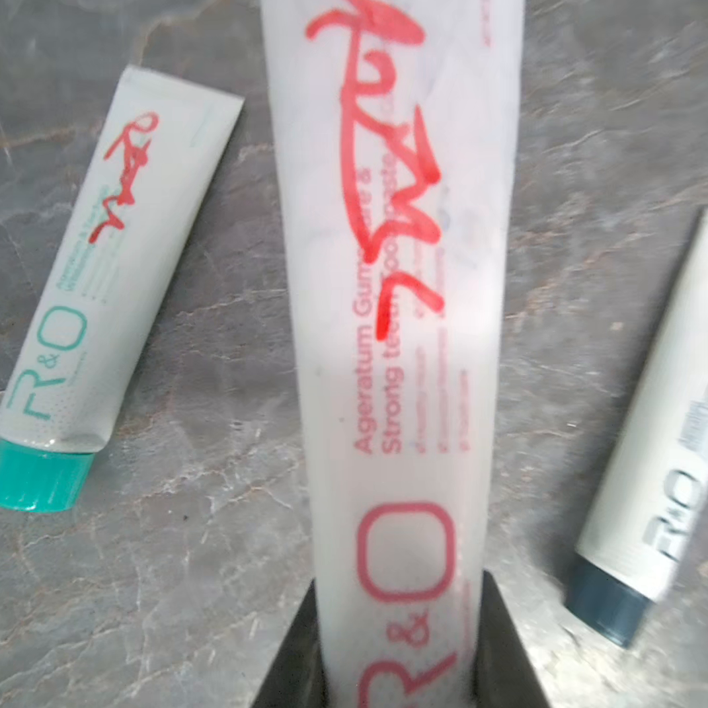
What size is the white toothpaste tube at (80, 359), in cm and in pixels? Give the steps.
Physical size ≈ 15.7 cm
Endpoints: (24, 510), (184, 81)
Size in the image = √((184 - 24)² + (510 - 81)²) = 458 px
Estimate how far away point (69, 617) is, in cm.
16.9
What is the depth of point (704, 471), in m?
0.164
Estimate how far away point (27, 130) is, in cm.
17.6
